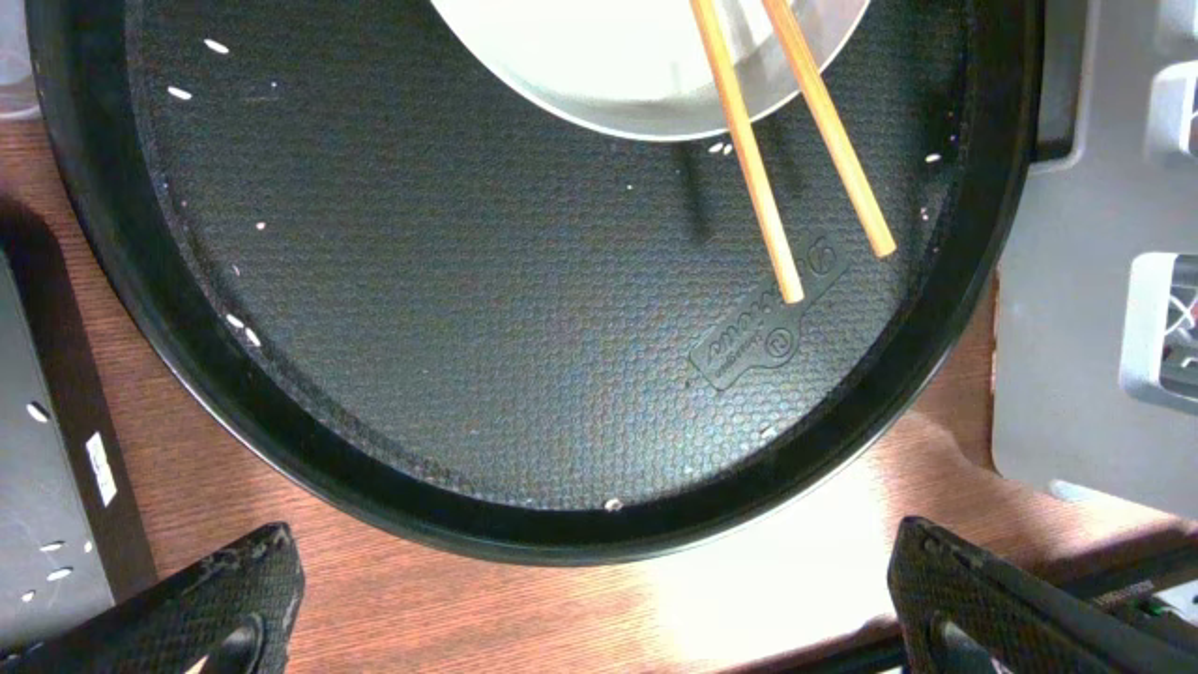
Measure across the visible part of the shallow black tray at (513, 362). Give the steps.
Physical span ≈ 33.8 cm
Opposite edges: (113, 281), (985, 281)
Apparent span = 985 − 113 = 872 px
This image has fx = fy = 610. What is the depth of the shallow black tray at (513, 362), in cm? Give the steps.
Depth = focal length × physical span ÷ apparent span = 610 × 33.8 ÷ 872 = 23.6 cm
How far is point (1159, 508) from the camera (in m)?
0.253
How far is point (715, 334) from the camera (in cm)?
26.5
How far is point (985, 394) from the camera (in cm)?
32.0
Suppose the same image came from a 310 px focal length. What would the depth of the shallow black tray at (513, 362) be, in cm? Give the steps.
Depth = focal length × physical span ÷ apparent span = 310 × 33.8 ÷ 872 = 12.0 cm
